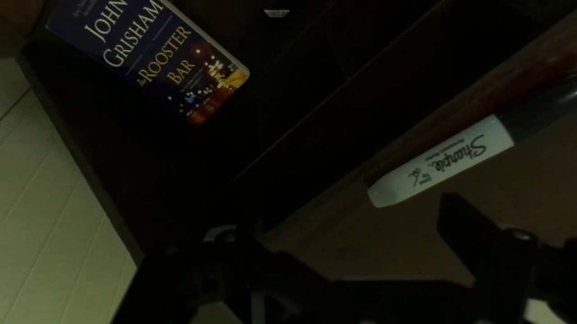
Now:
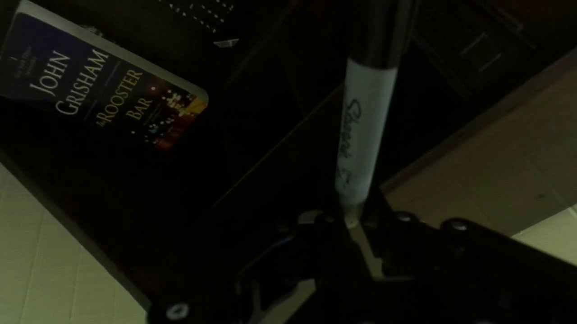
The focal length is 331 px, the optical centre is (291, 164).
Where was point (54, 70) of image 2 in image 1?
[110, 14]
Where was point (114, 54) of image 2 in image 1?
[169, 7]
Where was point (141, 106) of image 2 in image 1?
[183, 69]
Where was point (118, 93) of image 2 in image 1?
[164, 51]
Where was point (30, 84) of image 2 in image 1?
[85, 26]
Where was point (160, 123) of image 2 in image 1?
[198, 92]
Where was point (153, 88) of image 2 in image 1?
[198, 51]
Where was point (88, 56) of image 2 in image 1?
[144, 5]
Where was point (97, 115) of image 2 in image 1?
[139, 72]
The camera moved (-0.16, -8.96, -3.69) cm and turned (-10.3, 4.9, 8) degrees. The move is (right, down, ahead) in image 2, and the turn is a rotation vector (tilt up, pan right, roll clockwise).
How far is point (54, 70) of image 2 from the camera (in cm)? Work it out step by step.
Same point in image 1: (110, 14)
Lens distortion: small
Corrected for the turn = (110, 14) rotated by (10.3, -4.9, -8) degrees = (22, -42)
Parallax in y = -42 - 70 = -112 px
Pixels from centre = -42 - 164 = -206 px
Depth = (focal length * move down - pixels from centre * move ahead) / parallax = (331 * (-8.96) - (-206) * (-3.69)) / (-112) = (-2965.76 - 760.14) / (-112) = -3725.9 / (-112) = 33.3 cm
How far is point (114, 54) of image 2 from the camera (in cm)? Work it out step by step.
Same point in image 1: (169, 7)
Lens distortion: small
Corrected for the turn = (169, 7) rotated by (10.3, -4.9, -8) degrees = (91, -58)
Parallax in y = -58 - 54 = -112 px
Pixels from centre = -58 - 164 = -222 px
Depth = (focal length * move down - pixels from centre * move ahead) / parallax = (331 * (-8.96) - (-222) * (-3.69)) / (-112) = (-2965.76 - 819.18) / (-112) = -3784.94 / (-112) = 33.8 cm
